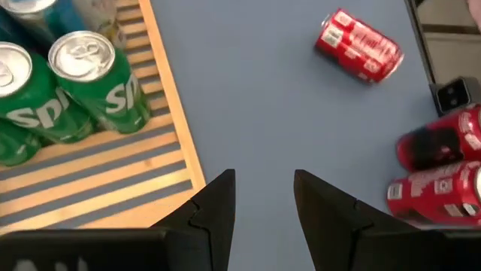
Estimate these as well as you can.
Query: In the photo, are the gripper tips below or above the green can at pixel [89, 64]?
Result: below
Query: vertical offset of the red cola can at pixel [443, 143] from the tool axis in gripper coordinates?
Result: down 47mm
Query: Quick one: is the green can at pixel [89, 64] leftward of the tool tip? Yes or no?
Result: yes
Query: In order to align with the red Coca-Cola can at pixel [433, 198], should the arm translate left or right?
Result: right
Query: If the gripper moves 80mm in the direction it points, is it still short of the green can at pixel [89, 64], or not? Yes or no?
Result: yes
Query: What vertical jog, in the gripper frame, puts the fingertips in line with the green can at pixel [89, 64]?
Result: up 43mm
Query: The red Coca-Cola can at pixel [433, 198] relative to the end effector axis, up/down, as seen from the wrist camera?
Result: down 94mm
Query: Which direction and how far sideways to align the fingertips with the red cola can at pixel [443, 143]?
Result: right 225mm
